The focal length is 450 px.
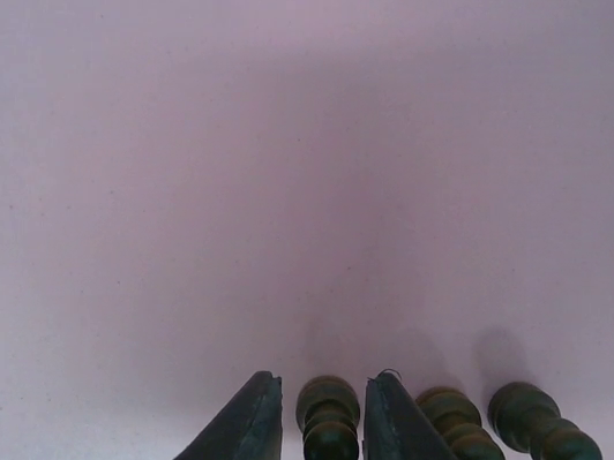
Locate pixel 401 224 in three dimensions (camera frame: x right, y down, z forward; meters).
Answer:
(0.023, -0.001, 0.112)

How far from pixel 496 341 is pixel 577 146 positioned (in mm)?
54

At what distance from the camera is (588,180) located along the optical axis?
11.2cm

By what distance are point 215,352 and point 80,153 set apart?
59mm

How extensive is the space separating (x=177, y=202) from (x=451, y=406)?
0.08 metres

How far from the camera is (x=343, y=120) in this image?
112mm

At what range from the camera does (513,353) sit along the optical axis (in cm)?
11.1

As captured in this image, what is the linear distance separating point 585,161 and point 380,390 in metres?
0.08

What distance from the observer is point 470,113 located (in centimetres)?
11.2

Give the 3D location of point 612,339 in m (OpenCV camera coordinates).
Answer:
(0.078, 0.028, 0.111)

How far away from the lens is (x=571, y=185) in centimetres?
11.2

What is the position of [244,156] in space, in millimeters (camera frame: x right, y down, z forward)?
(-15, -18, 112)

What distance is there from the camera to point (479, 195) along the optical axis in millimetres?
112

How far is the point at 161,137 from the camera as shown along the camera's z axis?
11.2cm

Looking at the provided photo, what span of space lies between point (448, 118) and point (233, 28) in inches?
2.26

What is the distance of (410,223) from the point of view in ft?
0.37

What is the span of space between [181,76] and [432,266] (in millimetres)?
77

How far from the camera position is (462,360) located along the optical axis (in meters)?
0.11
